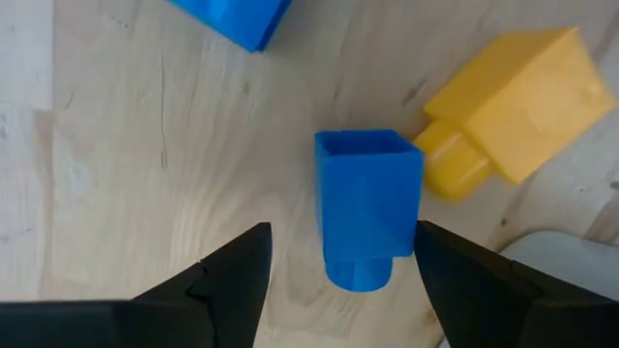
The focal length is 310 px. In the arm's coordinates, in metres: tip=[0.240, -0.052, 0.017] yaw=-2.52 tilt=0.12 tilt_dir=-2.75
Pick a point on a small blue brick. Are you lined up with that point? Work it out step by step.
Small blue brick: at (368, 207)
Spot straight below the gripper: (340, 231)
Gap right in the picture ≈ 0.004 m
Gap up in the picture ≈ 0.017 m
Picture right, in the arm's axes = (cos(yaw), sin(yaw)) = (cos(-2.52), sin(-2.52)) = (-0.813, -0.582)
Picture up, in the arm's axes = (-sin(yaw), cos(yaw)) = (0.582, -0.813)
Move = gap right × picture right + gap up × picture up = 0.004 × (-0.813, -0.582) + 0.017 × (0.582, -0.813) = (0.007, -0.016) m
Goal = tip + move = (0.240, -0.052) + (0.007, -0.016) = (0.247, -0.068) m
Distance to move = √(0.007² + (-0.016)²) = 0.017 m
Lined up (within 0.02 m)? 0.017 < 0.02, so yes
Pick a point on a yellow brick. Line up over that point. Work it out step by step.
Yellow brick: at (508, 116)
Spot straight below the gripper: (340, 231)
Gap right in the picture ≈ 0.046 m
Gap up in the picture ≈ 0.041 m
Picture right, in the arm's axes = (cos(yaw), sin(yaw)) = (cos(-2.52), sin(-2.52)) = (-0.813, -0.582)
Picture up, in the arm's axes = (-sin(yaw), cos(yaw)) = (0.582, -0.813)
Move = gap right × picture right + gap up × picture up = 0.046 × (-0.813, -0.582) + 0.041 × (0.582, -0.813) = (-0.014, -0.060) m
Goal = tip + move = (0.240, -0.052) + (-0.014, -0.060) = (0.226, -0.112) m
Distance to move = √((-0.014)² + (-0.060)²) = 0.062 m
Already lined up (within 0.02 m)? 0.062 ≥ 0.02, so no
